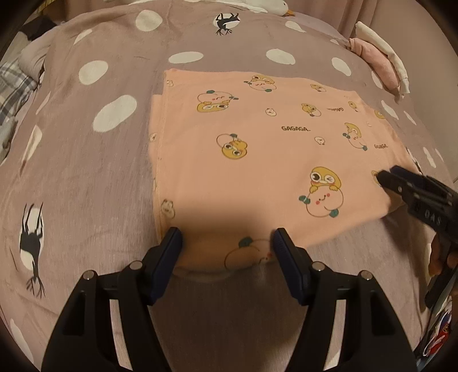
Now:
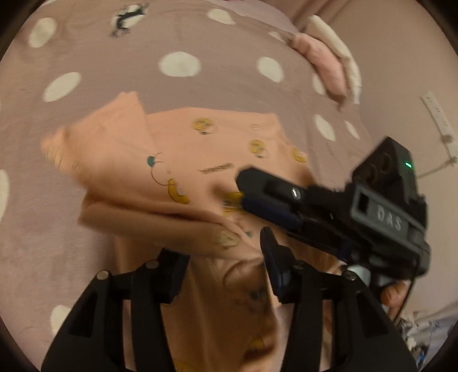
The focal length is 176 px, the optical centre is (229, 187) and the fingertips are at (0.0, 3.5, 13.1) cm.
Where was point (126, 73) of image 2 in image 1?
[243, 56]
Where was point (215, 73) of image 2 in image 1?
[306, 64]
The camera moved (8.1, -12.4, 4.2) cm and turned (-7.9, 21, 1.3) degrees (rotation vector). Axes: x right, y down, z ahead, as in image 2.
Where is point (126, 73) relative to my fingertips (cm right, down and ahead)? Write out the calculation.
Match in image 1: (243, 56)
Lens distortion: too large to triangulate
Estimated depth ≈ 18.7 cm
Right of the camera ≈ -15.4 cm
Down from the camera ≈ -17.1 cm
Offset = (right, down, depth) - fingertips = (-15.4, -17.1, 18.7) - (0.0, 3.5, 13.1) = (-15.4, -20.6, 5.6) cm
Between the fingers? no
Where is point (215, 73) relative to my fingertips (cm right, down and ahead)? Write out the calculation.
Match in image 1: (306, 64)
Lens distortion: too large to triangulate
Estimated depth ≈ 25.1 cm
Right of the camera ≈ -2.4 cm
Down from the camera ≈ -19.2 cm
Offset = (right, down, depth) - fingertips = (-2.4, -19.2, 25.1) - (0.0, 3.5, 13.1) = (-2.4, -22.7, 12.0) cm
Between the fingers? no
